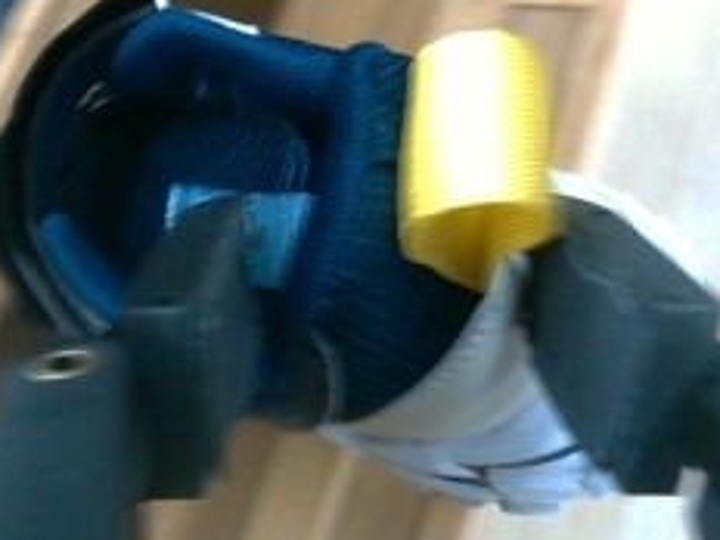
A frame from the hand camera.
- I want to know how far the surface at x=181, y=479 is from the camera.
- The surface at x=181, y=479 has a depth from the camera of 8.6 cm.
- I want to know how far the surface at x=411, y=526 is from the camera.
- The surface at x=411, y=526 has a depth from the camera of 36.1 cm.
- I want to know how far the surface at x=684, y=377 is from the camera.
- The surface at x=684, y=377 has a depth from the camera of 7.9 cm.
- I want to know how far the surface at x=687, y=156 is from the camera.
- The surface at x=687, y=156 has a depth from the camera of 36.9 cm.
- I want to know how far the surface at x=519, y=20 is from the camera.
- The surface at x=519, y=20 has a depth from the camera of 43.0 cm.
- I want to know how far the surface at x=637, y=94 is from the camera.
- The surface at x=637, y=94 has a depth from the camera of 39.0 cm.
